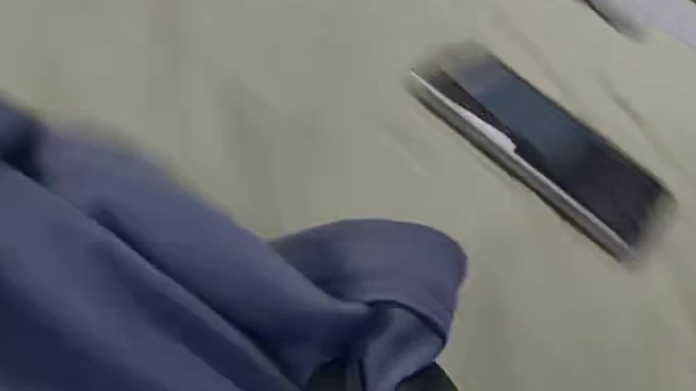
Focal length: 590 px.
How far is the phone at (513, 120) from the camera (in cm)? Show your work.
True size ≈ 14.4 cm
Opposite edges: (437, 60), (651, 231)
Apparent size = √((651 − 437)² + (231 − 60)²) = 274 px
Distance = focal length × true size ÷ apparent size = 590 × 14.4 ÷ 274 = 31.0 cm
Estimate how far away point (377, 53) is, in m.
0.317
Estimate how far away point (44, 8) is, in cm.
25.2
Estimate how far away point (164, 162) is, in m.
0.206
